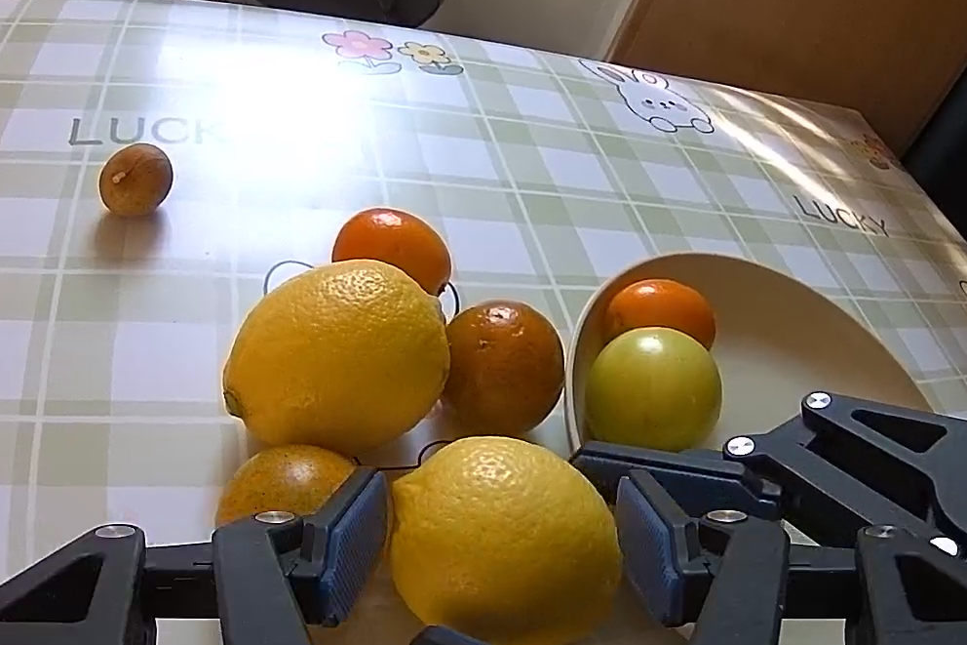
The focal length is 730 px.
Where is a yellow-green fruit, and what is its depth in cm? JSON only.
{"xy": [338, 363], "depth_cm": 18.5}
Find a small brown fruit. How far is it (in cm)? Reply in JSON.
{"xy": [137, 174], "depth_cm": 23.4}
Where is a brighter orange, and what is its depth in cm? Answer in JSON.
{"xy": [652, 302], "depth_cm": 25.8}
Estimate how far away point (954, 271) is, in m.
0.466
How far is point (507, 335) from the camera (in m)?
0.222
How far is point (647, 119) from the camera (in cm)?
43.9
